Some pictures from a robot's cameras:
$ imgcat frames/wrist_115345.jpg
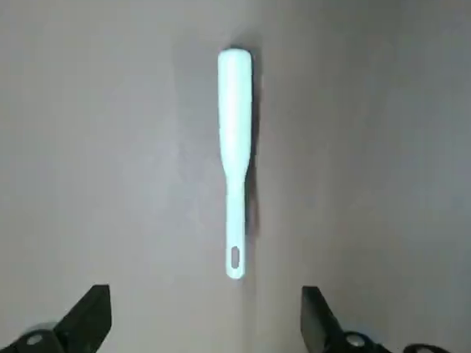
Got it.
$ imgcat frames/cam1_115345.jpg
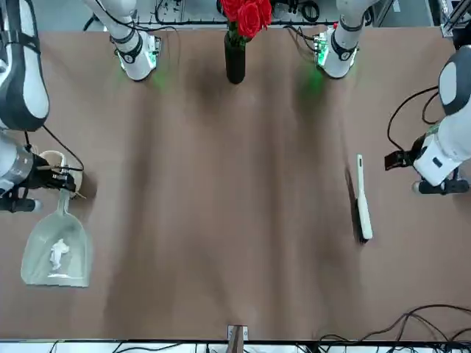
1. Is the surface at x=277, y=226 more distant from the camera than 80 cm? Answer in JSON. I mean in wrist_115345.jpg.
{"estimate": false}
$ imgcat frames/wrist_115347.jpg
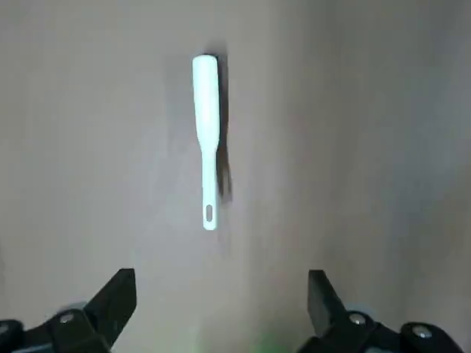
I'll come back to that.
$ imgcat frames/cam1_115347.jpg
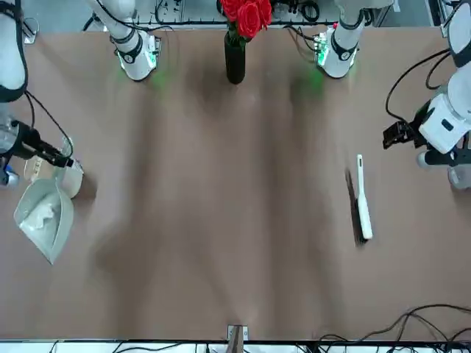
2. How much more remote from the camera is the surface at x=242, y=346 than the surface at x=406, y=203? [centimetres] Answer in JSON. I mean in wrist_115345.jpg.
{"estimate_cm": 7.1}
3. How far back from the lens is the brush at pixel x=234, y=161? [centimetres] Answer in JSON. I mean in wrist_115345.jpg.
{"estimate_cm": 40.5}
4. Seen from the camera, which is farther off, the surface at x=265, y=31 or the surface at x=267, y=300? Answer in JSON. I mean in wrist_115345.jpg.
{"estimate": "surface at x=267, y=300"}
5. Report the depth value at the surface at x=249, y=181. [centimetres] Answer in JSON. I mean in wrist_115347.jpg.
{"estimate_cm": 54.2}
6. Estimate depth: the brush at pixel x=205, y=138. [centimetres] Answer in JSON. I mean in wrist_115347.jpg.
{"estimate_cm": 47.9}
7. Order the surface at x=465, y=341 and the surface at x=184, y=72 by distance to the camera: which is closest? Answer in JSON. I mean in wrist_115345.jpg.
{"estimate": "surface at x=184, y=72"}
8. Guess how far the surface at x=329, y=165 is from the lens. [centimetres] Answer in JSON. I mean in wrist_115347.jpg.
{"estimate_cm": 52.7}
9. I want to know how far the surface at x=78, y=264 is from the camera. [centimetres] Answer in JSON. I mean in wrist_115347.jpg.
{"estimate_cm": 60.3}
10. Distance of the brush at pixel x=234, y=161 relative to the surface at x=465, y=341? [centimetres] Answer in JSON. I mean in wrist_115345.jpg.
{"estimate_cm": 46.4}
